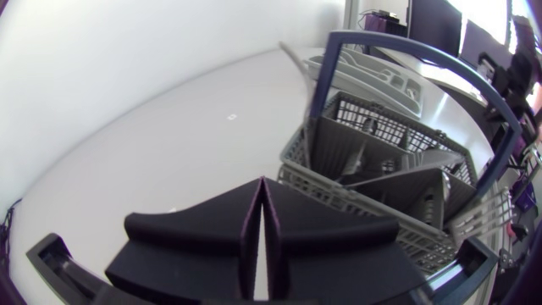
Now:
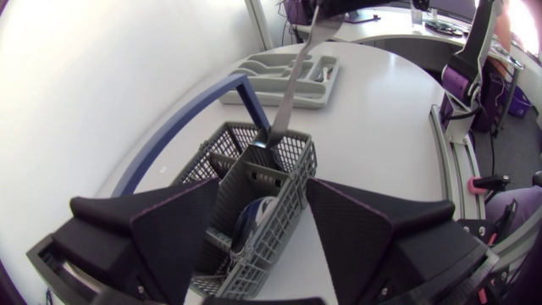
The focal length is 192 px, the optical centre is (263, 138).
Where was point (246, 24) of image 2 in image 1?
[331, 19]
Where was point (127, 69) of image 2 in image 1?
[216, 0]
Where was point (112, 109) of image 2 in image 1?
[181, 32]
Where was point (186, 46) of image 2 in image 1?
[277, 10]
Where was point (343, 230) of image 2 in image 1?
on the gripper
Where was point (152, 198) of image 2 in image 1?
on the gripper
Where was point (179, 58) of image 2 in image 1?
[267, 18]
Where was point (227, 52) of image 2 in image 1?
[306, 36]
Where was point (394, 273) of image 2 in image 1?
on the gripper
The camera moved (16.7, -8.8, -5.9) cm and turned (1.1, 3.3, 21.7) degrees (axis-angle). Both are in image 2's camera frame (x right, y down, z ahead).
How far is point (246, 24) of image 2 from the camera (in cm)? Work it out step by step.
Match in image 1: (331, 19)
Lens distortion: too large to triangulate
Depth by eye ≈ 110.1 cm
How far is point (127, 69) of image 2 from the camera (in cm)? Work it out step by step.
Match in image 1: (216, 0)
Lens distortion: too large to triangulate
Depth by eye ≈ 54.3 cm
